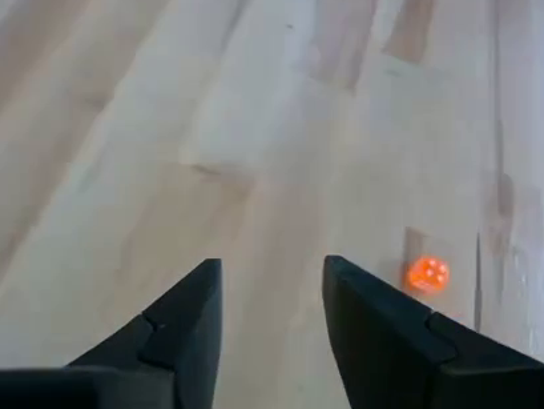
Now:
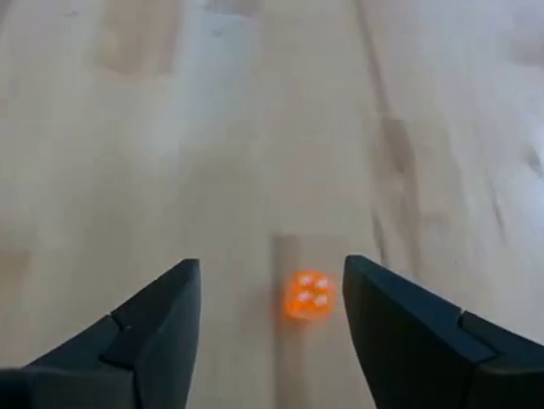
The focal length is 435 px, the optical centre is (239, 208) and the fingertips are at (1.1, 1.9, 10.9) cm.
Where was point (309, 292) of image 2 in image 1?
[432, 271]
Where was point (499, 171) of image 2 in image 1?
out of view
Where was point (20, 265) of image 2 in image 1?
[242, 197]
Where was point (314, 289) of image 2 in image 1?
[436, 270]
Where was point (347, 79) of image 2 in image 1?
[477, 135]
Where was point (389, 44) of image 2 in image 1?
[512, 117]
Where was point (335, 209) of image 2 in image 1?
[452, 223]
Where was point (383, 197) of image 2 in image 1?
[486, 227]
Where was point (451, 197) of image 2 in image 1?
[532, 242]
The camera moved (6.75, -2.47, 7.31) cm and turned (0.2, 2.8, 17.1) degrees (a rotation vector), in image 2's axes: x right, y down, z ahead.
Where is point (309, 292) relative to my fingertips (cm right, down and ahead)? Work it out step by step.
In image 1: (432, 271)
Lens distortion: small
Corrected for the turn = (432, 271) rotated by (-0.2, -2.8, -17.1) degrees = (417, 216)
Disparity in x = 417 - 309 = 108 px
Pixels from centre = 417 - 239 = 178 px
Depth = (focal length × move right - pixels from centre × move ahead) / disparity = (435 × 6.75 - 178 × 7.31) / 108 = (2936.25 - 1301.18) / 108 = 1635.07 / 108 = 15.1 cm
Right of the camera = (x - centre x) × depth / focal length = (309 - 239) × 15.1 / 435 = 2.4 cm
Down from the camera = (y - centre y) × depth / focal length = (292 - 208) × 15.1 / 435 = 2.9 cm
Offset = (right, down, depth) - fingertips = (2.4, 2.9, 15.1) - (1.1, 1.9, 10.9) = (1.3, 1.0, 4.2) cm
Would the fingertips close on that exact spot? no
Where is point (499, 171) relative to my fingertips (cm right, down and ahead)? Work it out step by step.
In image 1: out of view, so can't triangulate
Depth by eye ≈ 19.8 cm
Right of the camera ≈ 12.0 cm
Down from the camera ≈ -1.7 cm
Offset = (right, down, depth) - fingertips = (12.0, -1.7, 19.8) - (1.1, 1.9, 10.9) = (10.9, -3.6, 8.9) cm
Would the fingertips close on that exact spot? no
